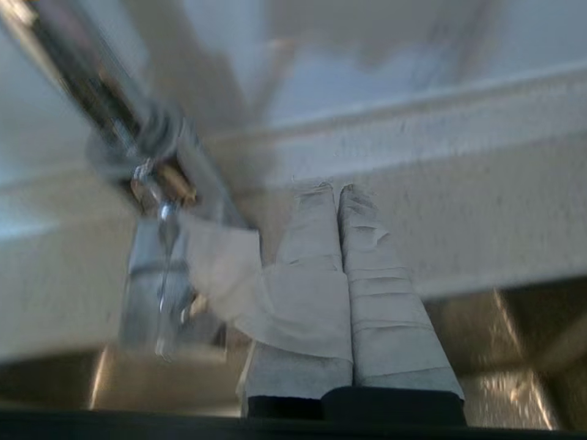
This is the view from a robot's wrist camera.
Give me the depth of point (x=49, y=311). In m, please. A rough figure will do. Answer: 0.25 meters, roughly.
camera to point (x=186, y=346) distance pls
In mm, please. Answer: 160 millimeters from the camera.
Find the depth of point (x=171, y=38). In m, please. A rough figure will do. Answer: 0.19 meters.
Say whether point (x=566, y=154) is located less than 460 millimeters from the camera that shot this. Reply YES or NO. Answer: YES
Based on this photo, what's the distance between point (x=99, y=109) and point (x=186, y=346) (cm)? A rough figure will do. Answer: Roughly 10 centimeters in a straight line.
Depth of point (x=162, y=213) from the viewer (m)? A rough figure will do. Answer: Roughly 0.18 meters.
